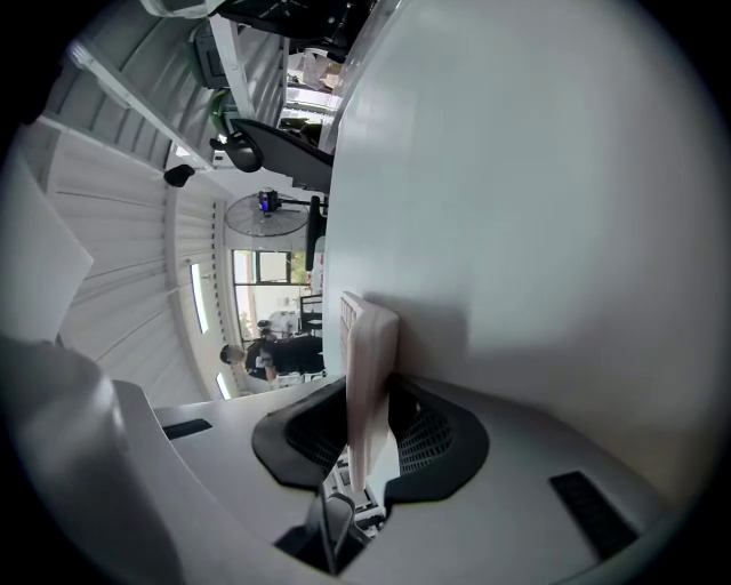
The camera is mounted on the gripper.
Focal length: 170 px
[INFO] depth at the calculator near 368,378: 8 cm
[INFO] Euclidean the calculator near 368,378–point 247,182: 487 cm
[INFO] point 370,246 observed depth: 15 cm
